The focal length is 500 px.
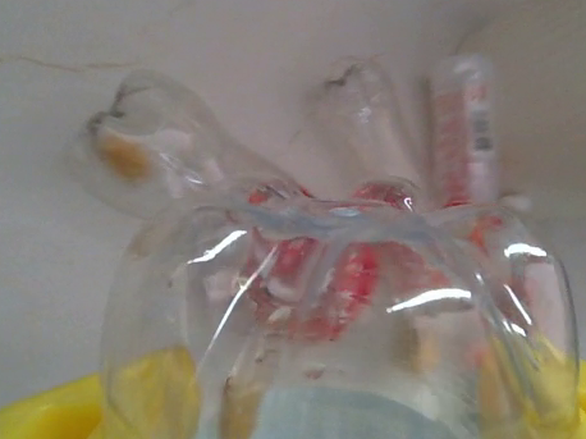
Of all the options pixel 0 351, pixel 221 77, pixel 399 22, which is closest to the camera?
pixel 0 351

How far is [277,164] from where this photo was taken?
0.35 metres

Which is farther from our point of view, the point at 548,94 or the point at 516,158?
the point at 516,158

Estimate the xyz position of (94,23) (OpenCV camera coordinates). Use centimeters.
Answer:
(-11.5, -11.3, 29.1)

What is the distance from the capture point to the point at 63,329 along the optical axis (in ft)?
0.84

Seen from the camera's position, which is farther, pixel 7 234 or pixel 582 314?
pixel 582 314

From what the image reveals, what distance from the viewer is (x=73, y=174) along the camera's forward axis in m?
0.27

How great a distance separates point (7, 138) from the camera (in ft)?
0.84

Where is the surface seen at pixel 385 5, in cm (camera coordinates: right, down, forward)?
(8.6, -19.9, 45.0)

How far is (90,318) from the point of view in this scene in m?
0.27

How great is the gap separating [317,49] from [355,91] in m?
0.07

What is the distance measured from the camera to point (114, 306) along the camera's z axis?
0.880 feet

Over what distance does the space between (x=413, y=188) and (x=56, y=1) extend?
0.918ft

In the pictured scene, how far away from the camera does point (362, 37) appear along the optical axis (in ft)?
1.39

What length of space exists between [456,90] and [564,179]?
0.415ft

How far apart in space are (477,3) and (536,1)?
0.14 m

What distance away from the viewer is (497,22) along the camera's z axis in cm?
46.2

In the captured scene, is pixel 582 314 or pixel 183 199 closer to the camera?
pixel 183 199

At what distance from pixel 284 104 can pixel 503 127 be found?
208 mm

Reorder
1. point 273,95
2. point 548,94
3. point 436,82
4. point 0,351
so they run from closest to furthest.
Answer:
1. point 0,351
2. point 273,95
3. point 548,94
4. point 436,82

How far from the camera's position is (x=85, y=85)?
0.28 metres

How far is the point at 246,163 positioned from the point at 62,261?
0.13m

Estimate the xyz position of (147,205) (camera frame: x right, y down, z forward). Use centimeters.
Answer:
(-8.2, -0.8, 29.1)
